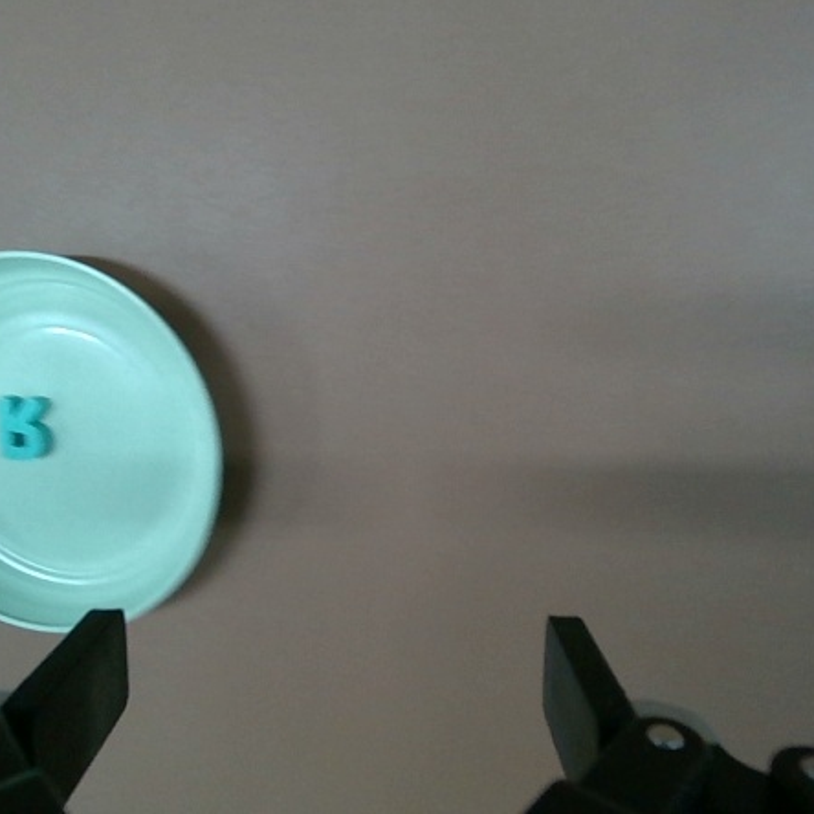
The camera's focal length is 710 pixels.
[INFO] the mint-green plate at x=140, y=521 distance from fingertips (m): 0.242
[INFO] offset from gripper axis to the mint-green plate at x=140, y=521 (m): left: 0.118, down: 0.030
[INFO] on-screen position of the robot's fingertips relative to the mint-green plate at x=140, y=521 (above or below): below
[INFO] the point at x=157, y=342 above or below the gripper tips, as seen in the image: above
